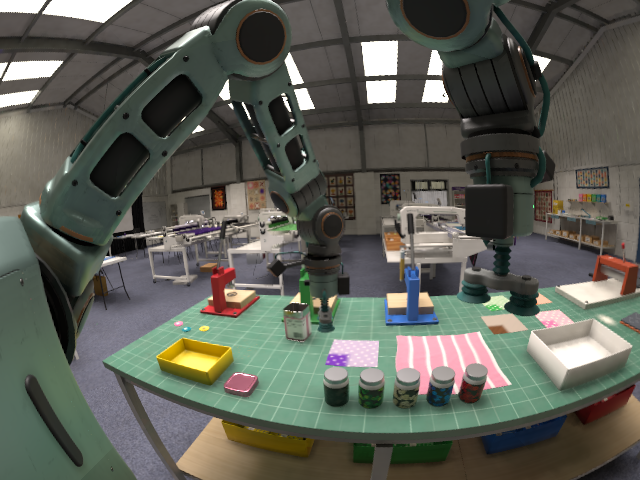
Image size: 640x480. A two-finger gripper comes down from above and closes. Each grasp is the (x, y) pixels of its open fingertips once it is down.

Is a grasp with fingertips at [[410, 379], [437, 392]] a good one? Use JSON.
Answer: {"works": false, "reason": "slips"}

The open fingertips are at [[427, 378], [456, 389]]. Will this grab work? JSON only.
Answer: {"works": true}

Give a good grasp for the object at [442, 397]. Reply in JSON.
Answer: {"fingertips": [[425, 381], [458, 386]]}

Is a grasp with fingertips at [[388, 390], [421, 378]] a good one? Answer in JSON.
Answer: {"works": true}

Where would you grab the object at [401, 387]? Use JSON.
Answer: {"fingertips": [[390, 384], [423, 386]]}

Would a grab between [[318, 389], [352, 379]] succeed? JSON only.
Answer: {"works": true}

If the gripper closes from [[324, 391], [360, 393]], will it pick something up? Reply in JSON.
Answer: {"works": false, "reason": "blocked"}

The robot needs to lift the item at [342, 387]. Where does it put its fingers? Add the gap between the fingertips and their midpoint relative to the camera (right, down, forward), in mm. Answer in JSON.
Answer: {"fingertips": [[319, 385], [353, 383]], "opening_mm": 76, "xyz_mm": [37, 325, 532]}

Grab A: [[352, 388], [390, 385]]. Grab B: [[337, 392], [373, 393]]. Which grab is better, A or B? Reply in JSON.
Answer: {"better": "A", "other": "finger_hits_object"}

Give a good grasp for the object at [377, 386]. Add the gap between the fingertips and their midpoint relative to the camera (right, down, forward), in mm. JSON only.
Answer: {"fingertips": [[354, 385], [388, 385]], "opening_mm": 77, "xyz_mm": [114, 323, 516]}

